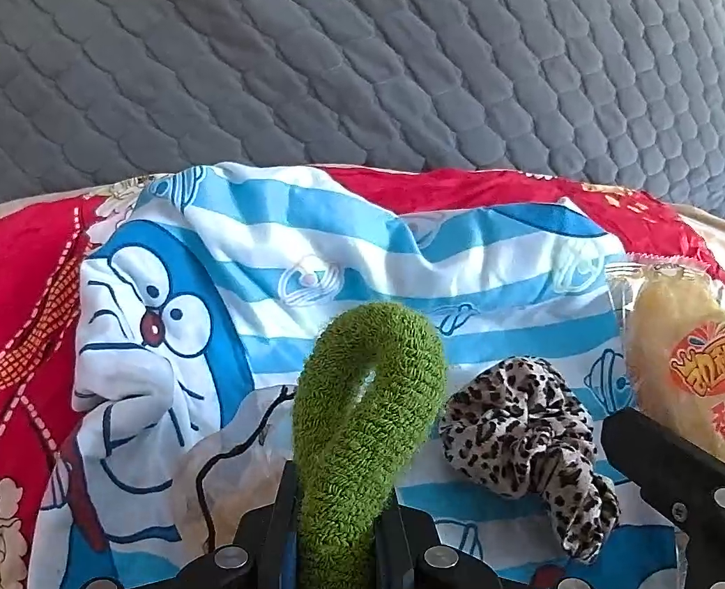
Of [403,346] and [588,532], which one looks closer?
[403,346]

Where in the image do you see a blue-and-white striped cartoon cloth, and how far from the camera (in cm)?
[235, 276], 19.9 cm

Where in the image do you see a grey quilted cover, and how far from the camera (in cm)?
(347, 39), 37.8 cm

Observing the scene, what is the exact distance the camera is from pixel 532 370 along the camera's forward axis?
0.193 metres

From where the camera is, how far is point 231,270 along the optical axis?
0.645 ft

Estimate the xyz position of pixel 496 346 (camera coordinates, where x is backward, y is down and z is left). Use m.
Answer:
(-0.240, 0.028, -0.078)

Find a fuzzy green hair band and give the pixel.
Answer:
(357, 436)

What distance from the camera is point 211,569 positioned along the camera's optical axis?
0.213ft

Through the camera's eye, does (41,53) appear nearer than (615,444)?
No

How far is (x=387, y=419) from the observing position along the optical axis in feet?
0.302

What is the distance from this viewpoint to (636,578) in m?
0.139

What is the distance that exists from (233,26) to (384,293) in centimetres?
31.6

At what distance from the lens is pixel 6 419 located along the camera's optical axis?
0.163 meters

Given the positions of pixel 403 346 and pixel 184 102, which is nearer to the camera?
pixel 403 346

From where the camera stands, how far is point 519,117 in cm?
45.9

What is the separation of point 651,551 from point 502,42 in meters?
0.480

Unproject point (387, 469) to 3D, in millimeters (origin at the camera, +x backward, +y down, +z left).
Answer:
(-89, 38, -6)

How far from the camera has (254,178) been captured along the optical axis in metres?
0.197

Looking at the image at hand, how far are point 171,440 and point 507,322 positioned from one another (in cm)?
19.0

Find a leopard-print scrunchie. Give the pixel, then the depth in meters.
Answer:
[528, 443], 0.157 meters

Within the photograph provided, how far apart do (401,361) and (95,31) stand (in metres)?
0.437

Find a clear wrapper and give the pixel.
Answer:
[221, 485]
